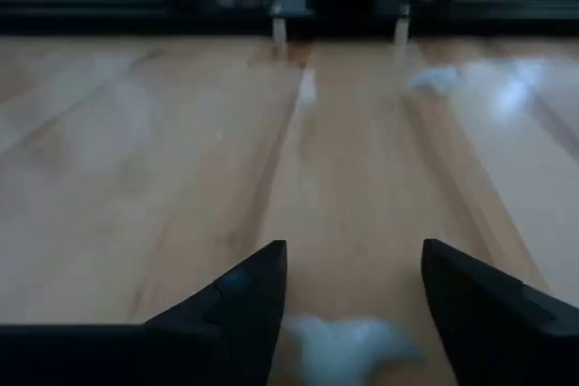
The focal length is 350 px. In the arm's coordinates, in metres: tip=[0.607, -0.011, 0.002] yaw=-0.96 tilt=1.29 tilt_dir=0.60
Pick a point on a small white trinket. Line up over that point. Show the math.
Small white trinket: at (349, 345)
Spot straight below the gripper: (354, 259)
Offset right in the picture ≈ -0.003 m
Offset up in the picture ≈ -0.029 m
Picture right, in the arm's axes = (cos(yaw), sin(yaw)) = (cos(-0.96), sin(-0.96)) = (0.574, -0.819)
Picture up, in the arm's axes = (-sin(yaw), cos(yaw)) = (0.819, 0.574)
Move = offset right × picture right + offset up × picture up = -0.003 × (0.574, -0.819) + (-0.029) × (0.819, 0.574) = (-0.025, -0.014) m
Goal = tip + move = (0.607, -0.011) + (-0.025, -0.014) = (0.582, -0.025) m
Distance to move = √((-0.025)² + (-0.014)²) = 0.029 m
Lined up already (within 0.02 m)? 0.029 ≥ 0.02, so no
